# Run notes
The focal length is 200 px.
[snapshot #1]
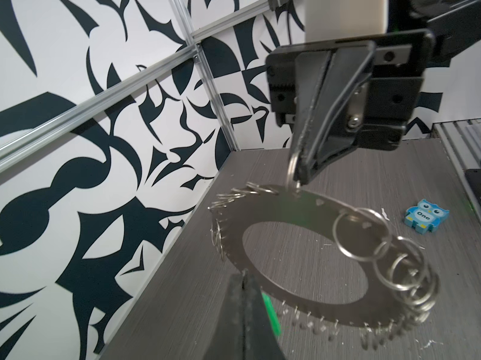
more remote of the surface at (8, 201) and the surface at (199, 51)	surface at (199, 51)
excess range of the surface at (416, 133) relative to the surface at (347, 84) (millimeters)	548
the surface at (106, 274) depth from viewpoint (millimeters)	509
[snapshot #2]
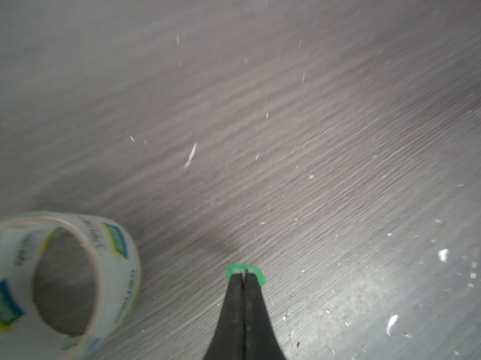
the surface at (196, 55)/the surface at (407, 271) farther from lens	surface at (196, 55)
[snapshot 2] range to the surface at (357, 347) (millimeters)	162
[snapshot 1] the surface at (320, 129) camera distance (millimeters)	101
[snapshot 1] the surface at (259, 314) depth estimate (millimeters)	70
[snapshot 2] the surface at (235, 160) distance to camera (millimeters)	187
